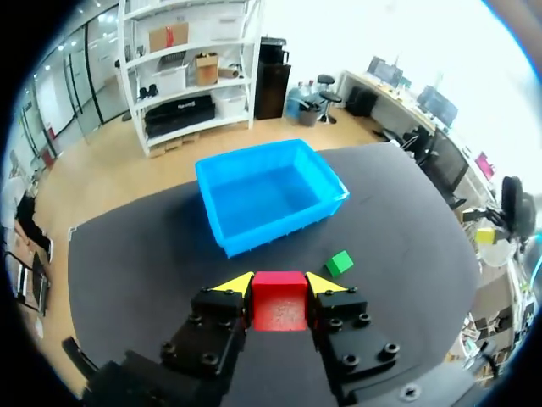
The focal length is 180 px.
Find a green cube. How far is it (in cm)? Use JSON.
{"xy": [339, 262], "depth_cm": 26.2}
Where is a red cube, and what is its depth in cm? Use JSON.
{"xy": [279, 300], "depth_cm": 9.3}
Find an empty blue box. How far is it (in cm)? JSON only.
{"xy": [264, 231], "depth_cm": 23.9}
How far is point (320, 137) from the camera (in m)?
1.81
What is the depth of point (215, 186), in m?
0.34
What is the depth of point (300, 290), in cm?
9.5
